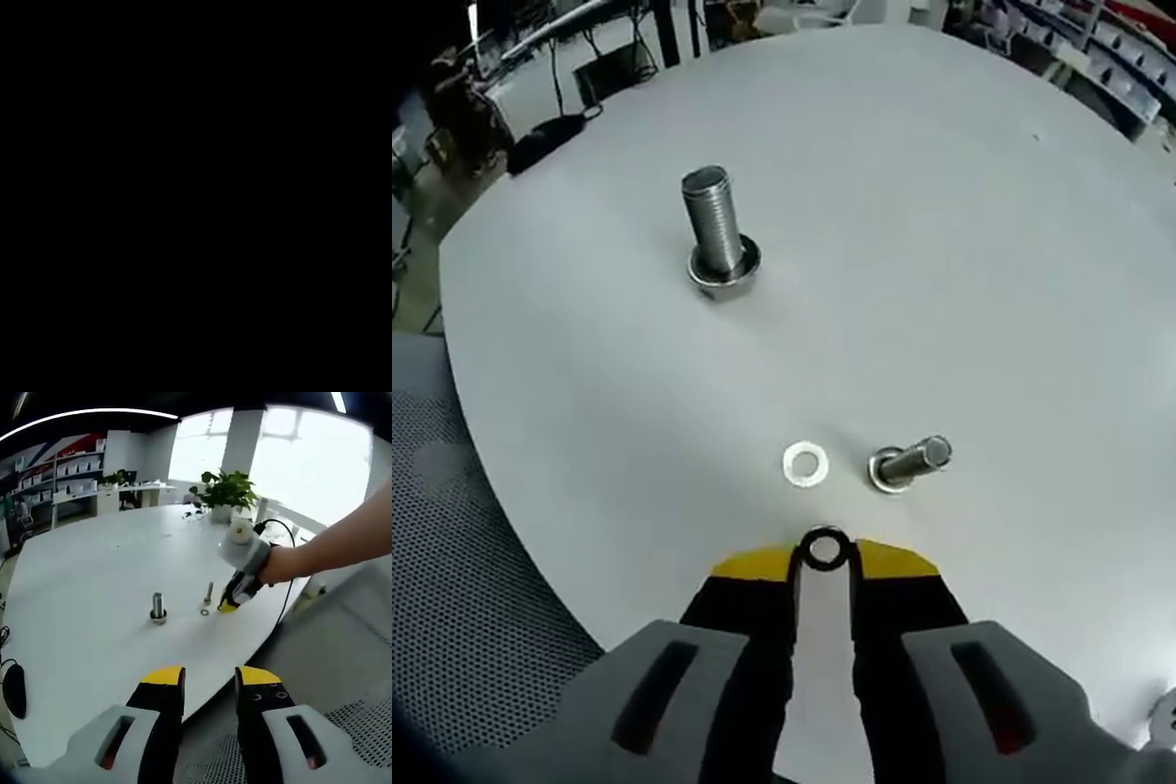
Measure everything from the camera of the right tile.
From the lens, the washer at [825, 549] is about 12.7 centimetres away.
The real-world distance between the spot at [829, 170] and the washer at [825, 549] is approximately 23.2 centimetres.
Along the viewing axis, the spot at [829, 170] lies beyond the spot at [748, 443] by 5.7 centimetres.
The photo places the spot at [640, 126] at a depth of 25.1 centimetres.
Looking through the camera, the spot at [920, 137] is about 22.4 centimetres away.
From where the picture was taken, the spot at [686, 167] is about 21.5 centimetres away.
